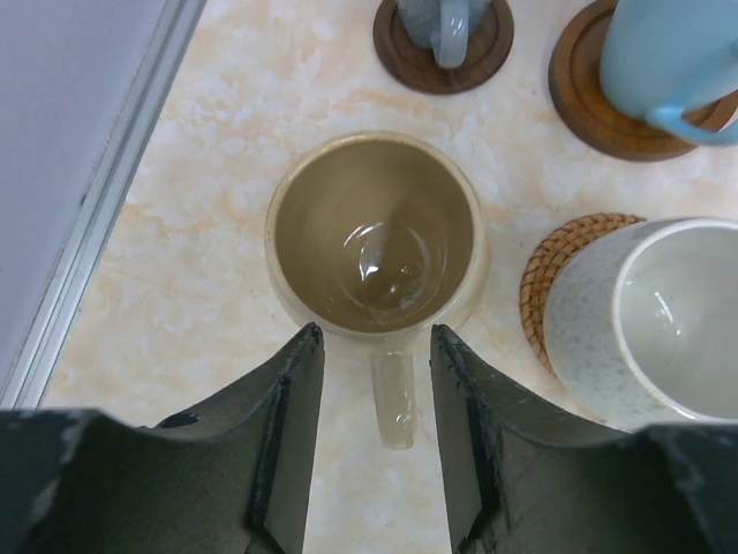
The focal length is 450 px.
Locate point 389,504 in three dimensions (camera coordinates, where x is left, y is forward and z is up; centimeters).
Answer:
(-0.8, 24.6, -12.4)

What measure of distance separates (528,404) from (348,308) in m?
0.175

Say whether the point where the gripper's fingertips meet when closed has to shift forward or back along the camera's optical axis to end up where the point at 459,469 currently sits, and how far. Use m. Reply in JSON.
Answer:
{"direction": "back", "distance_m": 0.040}

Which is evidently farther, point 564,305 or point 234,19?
point 234,19

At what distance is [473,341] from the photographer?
25.7 cm

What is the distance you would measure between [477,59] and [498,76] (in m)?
0.017

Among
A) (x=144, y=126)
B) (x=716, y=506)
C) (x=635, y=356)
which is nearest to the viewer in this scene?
(x=716, y=506)

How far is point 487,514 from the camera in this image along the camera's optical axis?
8.2cm

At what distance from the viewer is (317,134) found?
0.286m

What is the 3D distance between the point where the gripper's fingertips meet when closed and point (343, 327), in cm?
2.7

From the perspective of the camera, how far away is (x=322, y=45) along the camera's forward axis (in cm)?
29.6

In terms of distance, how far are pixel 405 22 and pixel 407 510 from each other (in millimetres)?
282

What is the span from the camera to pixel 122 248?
28.2cm

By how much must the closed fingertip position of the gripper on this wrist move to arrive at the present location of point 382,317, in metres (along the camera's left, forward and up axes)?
(-0.003, 0.105, -0.003)

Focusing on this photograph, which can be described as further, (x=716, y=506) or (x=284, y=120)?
(x=284, y=120)

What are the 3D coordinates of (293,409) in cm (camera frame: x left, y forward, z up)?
(1.9, 10.4, -3.0)

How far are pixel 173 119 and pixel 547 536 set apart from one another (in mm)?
314

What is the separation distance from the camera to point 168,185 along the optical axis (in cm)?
28.7

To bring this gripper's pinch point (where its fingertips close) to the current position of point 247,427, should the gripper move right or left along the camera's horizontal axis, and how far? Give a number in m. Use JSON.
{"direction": "left", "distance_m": 0.021}

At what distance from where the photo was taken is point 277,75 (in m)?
0.295

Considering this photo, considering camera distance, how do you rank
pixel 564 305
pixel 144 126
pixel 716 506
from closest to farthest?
pixel 716 506
pixel 564 305
pixel 144 126

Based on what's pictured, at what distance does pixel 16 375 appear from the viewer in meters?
0.282

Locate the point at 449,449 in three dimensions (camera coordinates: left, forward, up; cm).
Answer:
(-2.0, 12.2, -4.7)

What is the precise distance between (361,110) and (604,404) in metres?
0.215

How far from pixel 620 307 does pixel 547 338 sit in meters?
0.058

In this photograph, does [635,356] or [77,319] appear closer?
[635,356]

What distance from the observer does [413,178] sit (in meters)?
0.199
